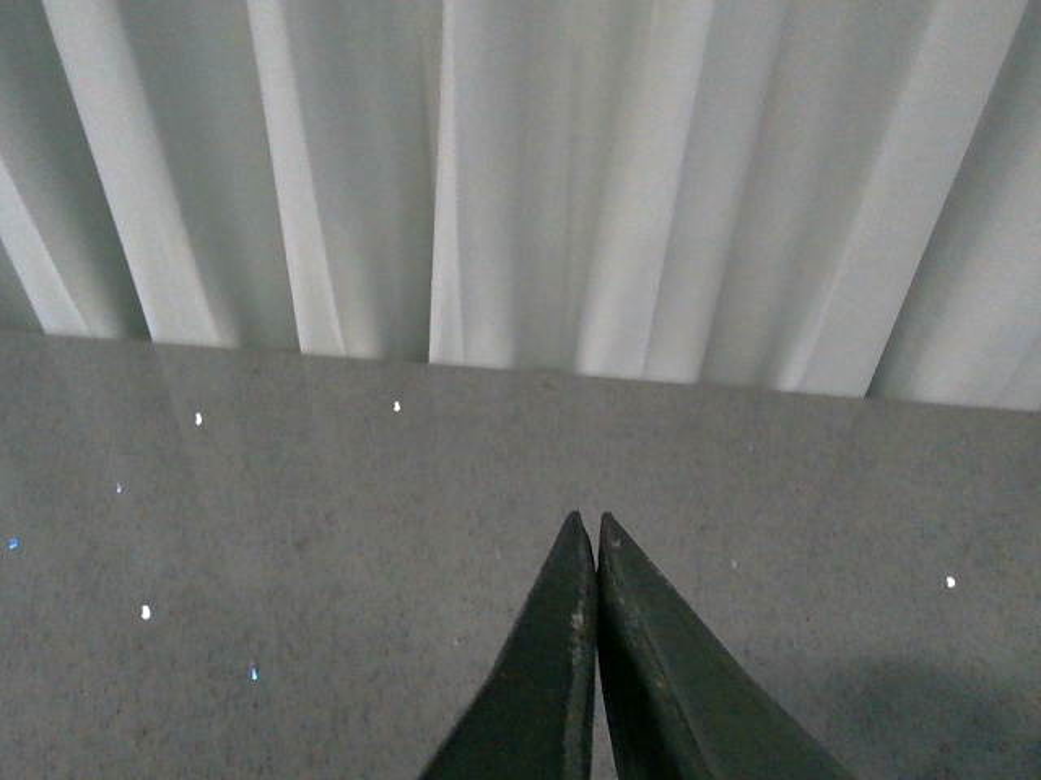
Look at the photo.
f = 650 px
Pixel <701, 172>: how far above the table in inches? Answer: ~7.9 in.
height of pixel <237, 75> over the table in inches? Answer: ~10.0 in.
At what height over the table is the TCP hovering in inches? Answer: ~10.2 in.
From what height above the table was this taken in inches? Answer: ~13.2 in.
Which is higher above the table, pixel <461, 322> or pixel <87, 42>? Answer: Pixel <87, 42>.
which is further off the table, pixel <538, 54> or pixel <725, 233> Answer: Pixel <538, 54>.
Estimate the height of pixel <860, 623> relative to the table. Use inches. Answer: ~0.0 in.
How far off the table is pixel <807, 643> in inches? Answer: ~0.0 in.
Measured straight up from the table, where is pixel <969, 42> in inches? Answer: ~11.9 in.
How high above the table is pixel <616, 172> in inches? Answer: ~7.6 in.
